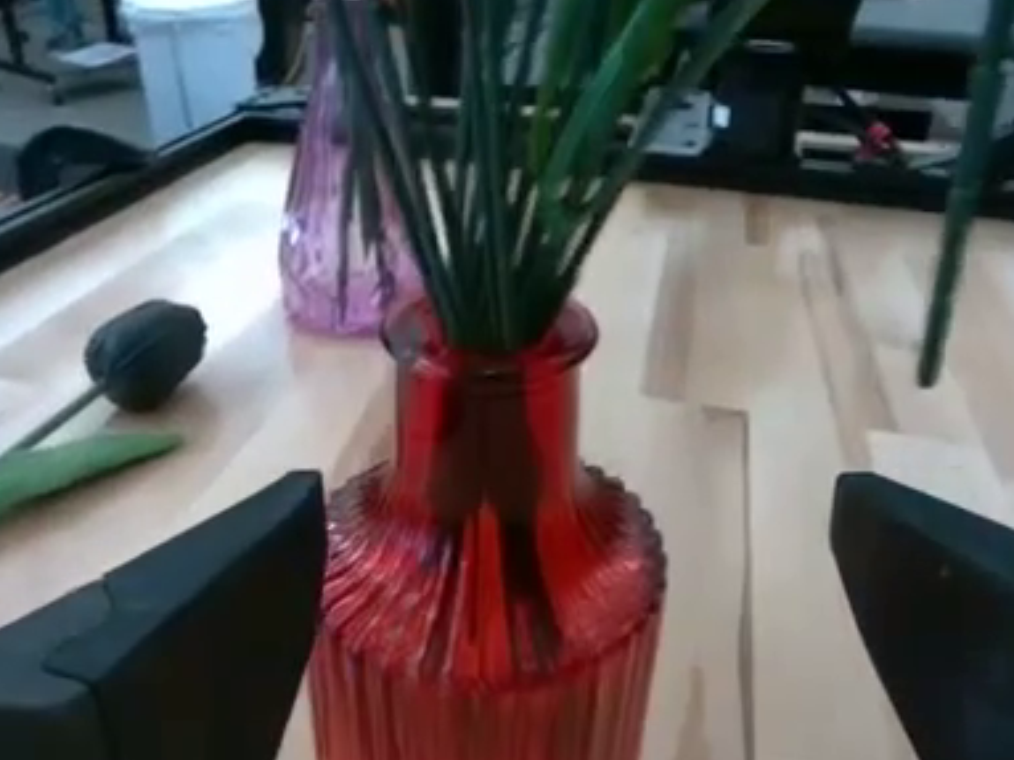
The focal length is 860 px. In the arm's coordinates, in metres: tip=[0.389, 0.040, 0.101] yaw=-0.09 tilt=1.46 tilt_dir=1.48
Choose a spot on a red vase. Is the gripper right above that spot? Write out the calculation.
Red vase: at (496, 557)
Where the gripper would land: (587, 506)
Error right in the picture ≈ -0.011 m
Error up in the picture ≈ 0.003 m
Picture right, in the arm's axes = (cos(yaw), sin(yaw)) = (cos(-0.09), sin(-0.09)) = (0.996, -0.090)
Picture up, in the arm's axes = (-sin(yaw), cos(yaw)) = (0.090, 0.996)
Move = error right × picture right + error up × picture up = -0.011 × (0.996, -0.090) + 0.003 × (0.090, 0.996) = (-0.011, 0.004) m
New position = tip + move = (0.389, 0.040) + (-0.011, 0.004) = (0.378, 0.044) m
Length of the move = √((-0.011)² + 0.004²) = 0.012 m
Lined up (within 0.02 m)? 0.012 < 0.02, so yes
